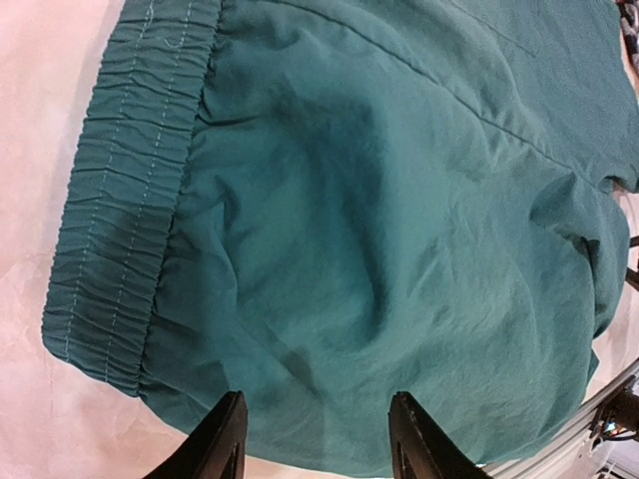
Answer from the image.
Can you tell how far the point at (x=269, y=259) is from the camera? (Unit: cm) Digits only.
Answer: 13.6
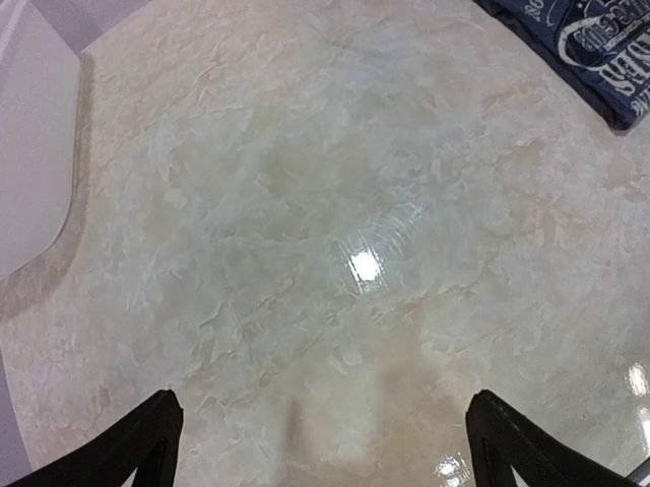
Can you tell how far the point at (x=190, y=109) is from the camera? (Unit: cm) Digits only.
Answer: 29.2
